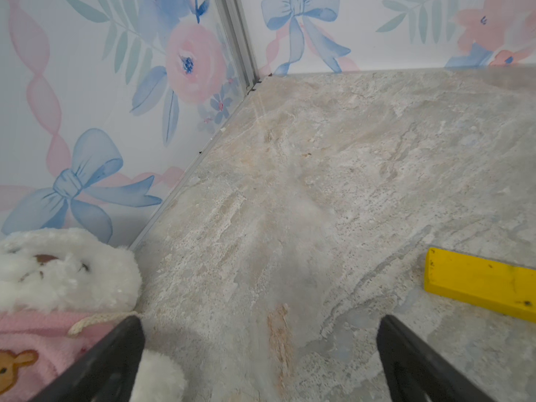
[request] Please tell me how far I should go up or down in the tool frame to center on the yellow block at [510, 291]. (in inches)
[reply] You'd move 1.7 inches down.
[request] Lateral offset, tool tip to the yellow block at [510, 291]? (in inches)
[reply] It comes to 6.4 inches to the right.
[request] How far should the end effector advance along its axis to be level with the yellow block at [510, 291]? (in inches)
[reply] Looks like 2.1 inches.
